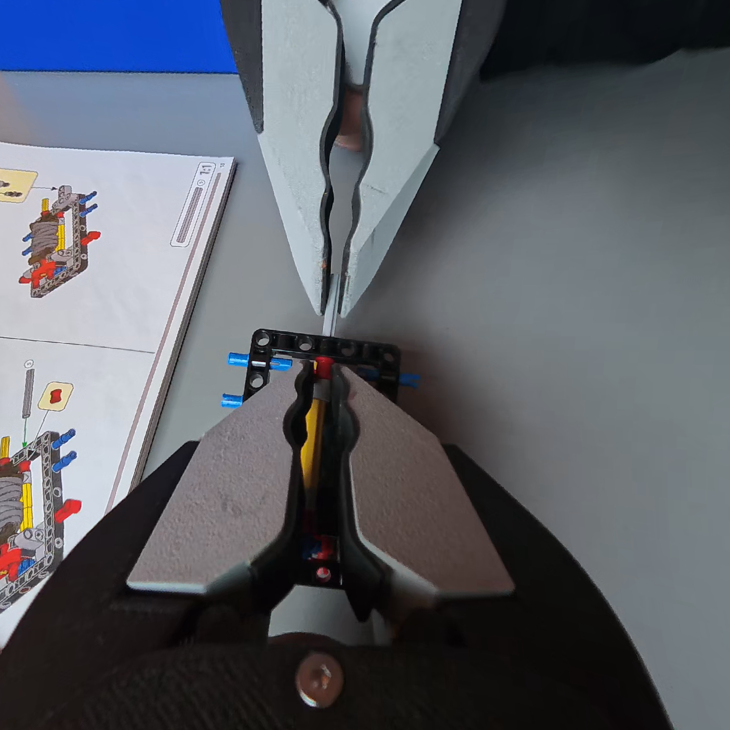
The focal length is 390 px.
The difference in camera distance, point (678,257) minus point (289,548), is 0.15 m.
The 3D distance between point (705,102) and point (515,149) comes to 0.12 m.
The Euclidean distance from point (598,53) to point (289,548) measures 0.34 m.
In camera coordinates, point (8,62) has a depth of 0.28 m.
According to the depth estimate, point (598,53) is 0.28 m from the camera.
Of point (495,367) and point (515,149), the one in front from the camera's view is point (495,367).
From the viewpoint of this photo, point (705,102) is 0.27 m away.
